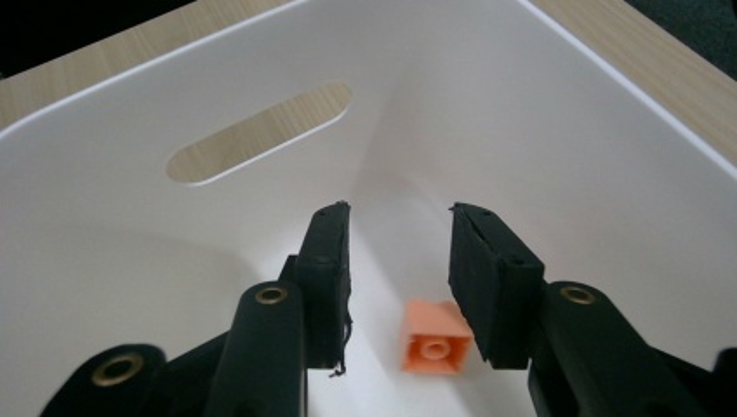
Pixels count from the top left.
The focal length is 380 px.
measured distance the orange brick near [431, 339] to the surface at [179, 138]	13.5 centimetres.
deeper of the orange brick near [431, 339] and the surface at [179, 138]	The orange brick near [431, 339].
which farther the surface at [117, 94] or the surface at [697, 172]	The surface at [117, 94].
